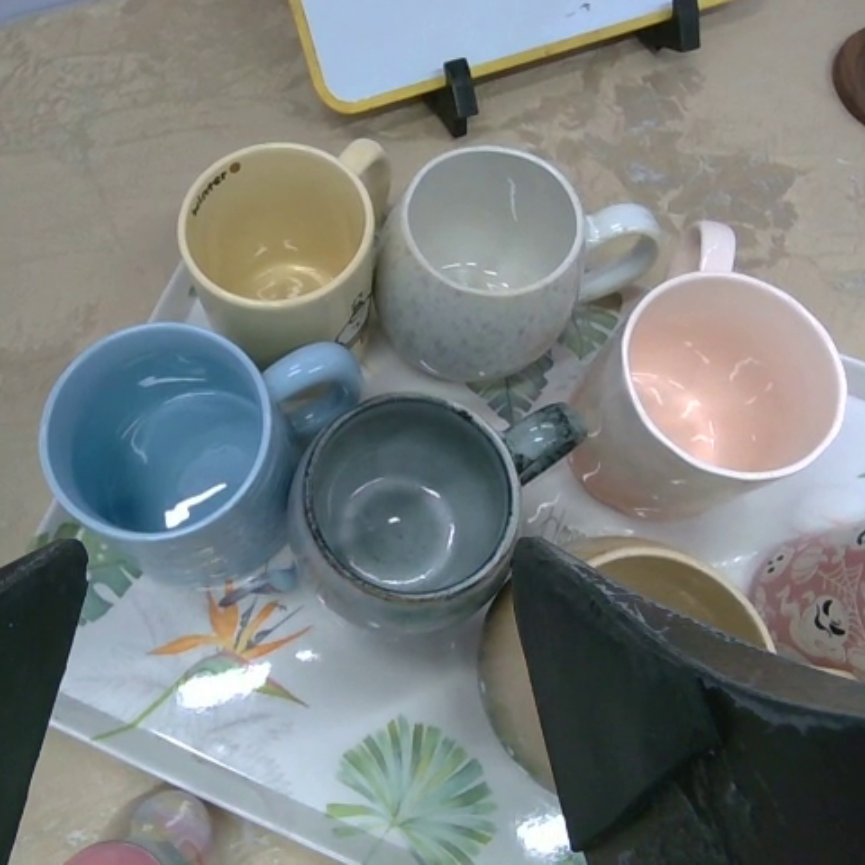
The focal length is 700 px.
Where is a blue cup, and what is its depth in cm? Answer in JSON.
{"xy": [172, 442], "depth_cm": 34.4}
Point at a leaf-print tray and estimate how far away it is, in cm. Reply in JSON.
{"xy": [348, 739], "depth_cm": 31.4}
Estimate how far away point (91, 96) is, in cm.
43.5
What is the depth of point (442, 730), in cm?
31.4
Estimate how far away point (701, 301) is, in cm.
29.4
